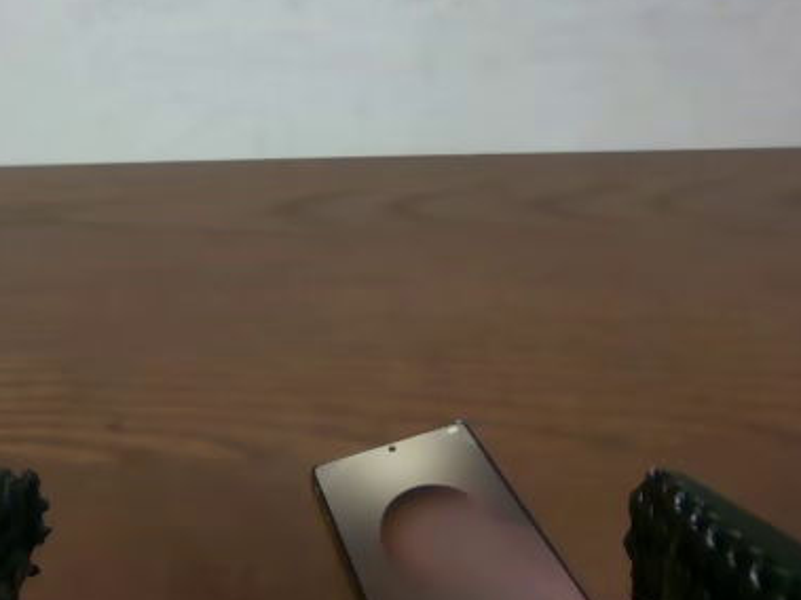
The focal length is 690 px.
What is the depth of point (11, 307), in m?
0.42
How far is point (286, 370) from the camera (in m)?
0.37
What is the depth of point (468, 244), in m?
0.48
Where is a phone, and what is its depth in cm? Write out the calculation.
Pixel: (455, 569)
Edge pixels: (359, 597), (536, 526)
Size in pixels = √((536 − 359)² + (597 − 526)²) = 191 px
True size ≈ 7.5 cm
Distance = focal length × true size ÷ size in pixels = 690 × 7.5 ÷ 191 = 27.1 cm
